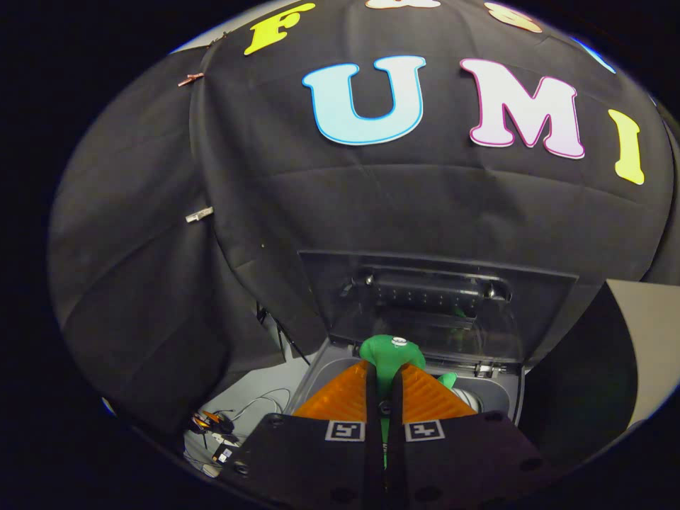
Camera-wise, the washer @ (324, 368) or the black cloth wall @ (423, 205), which is closer? Answer: The washer.
Give me the direct distance from the lid @ (438, 312) to the spot at pixel (471, 229). Round it. Answer: 39 cm.
Relative to the camera, is the lid @ (438, 312) farther off than the spot at pixel (479, 163)? Answer: Nope.
Tell me the distance between the black cloth wall @ (423, 205) and the washer @ (324, 368). Round it. Answer: 52 cm.
So how much further back is the spot at pixel (341, 246) than the spot at pixel (358, 165), then? Round it. Answer: 17 cm.
The spot at pixel (472, 133) closer than 20 cm to the lens? Answer: Nope.
For my depth test, please say which of the spot at pixel (488, 118) and the spot at pixel (471, 229) is the farther object. Answer: The spot at pixel (471, 229).
